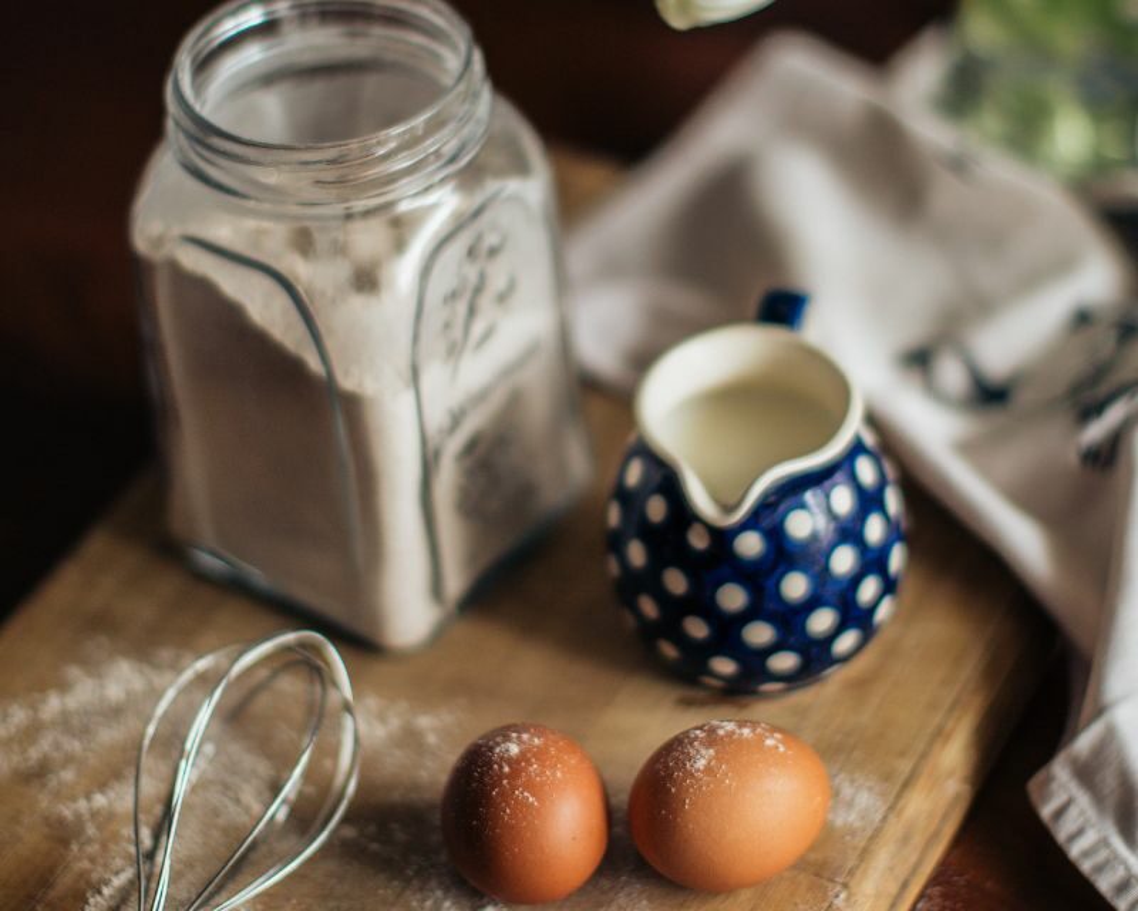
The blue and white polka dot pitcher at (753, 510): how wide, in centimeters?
8.7 centimeters
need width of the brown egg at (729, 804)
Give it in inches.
1.8 inches
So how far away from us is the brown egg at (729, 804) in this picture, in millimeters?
584 millimeters
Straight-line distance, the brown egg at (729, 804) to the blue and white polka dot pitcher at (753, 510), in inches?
3.4 inches
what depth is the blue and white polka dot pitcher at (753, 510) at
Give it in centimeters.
61.4 centimeters
